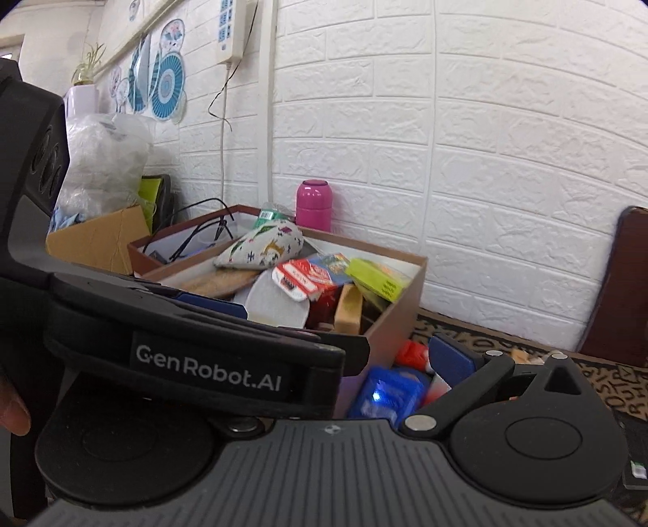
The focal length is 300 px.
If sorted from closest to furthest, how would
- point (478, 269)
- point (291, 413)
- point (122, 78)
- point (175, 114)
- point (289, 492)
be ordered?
1. point (289, 492)
2. point (291, 413)
3. point (478, 269)
4. point (175, 114)
5. point (122, 78)

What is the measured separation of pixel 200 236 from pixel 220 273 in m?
0.237

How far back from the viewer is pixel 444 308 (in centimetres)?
50.1

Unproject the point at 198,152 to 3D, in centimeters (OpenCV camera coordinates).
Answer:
(-35.8, -29.2, 71.3)

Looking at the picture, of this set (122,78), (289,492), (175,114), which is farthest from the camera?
(122,78)

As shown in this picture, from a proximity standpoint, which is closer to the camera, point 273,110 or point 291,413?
point 291,413

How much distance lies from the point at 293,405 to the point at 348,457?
0.028m

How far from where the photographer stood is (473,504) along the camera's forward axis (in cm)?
3.3

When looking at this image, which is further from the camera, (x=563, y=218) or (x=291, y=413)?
(x=563, y=218)

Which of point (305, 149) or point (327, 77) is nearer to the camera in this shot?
point (327, 77)

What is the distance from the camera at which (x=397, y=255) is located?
0.420m

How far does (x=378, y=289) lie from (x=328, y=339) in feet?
0.598

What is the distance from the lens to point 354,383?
24.3 cm

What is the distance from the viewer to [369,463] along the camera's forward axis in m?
0.046

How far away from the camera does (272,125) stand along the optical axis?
1.861 feet

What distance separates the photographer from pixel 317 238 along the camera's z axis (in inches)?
19.00

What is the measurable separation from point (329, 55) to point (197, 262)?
1.376 feet

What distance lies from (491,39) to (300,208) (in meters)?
0.427

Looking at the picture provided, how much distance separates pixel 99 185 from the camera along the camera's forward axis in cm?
57.8

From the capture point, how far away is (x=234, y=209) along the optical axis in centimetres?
65.1

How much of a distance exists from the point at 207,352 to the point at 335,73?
537 mm

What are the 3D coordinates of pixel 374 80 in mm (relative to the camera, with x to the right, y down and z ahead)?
(69, -300, 435)

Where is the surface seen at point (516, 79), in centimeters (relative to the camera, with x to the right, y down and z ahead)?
(26.6, -26.5, 32.0)
